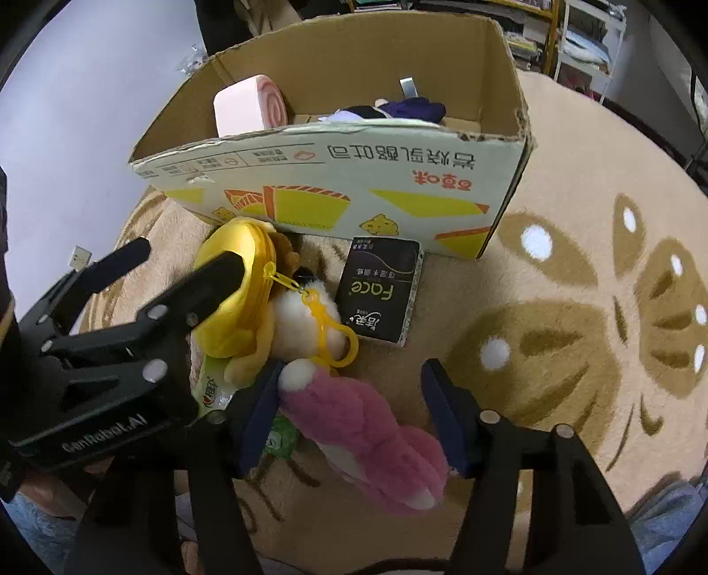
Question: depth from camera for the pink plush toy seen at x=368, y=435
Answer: 108 mm

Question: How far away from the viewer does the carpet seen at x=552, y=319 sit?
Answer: 145 mm

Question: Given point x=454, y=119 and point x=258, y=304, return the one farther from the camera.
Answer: Point x=454, y=119

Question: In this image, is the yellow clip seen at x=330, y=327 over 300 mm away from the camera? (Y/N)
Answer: N

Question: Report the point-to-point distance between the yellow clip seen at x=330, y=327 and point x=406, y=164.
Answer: 91 mm

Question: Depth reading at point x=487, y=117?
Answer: 152 mm

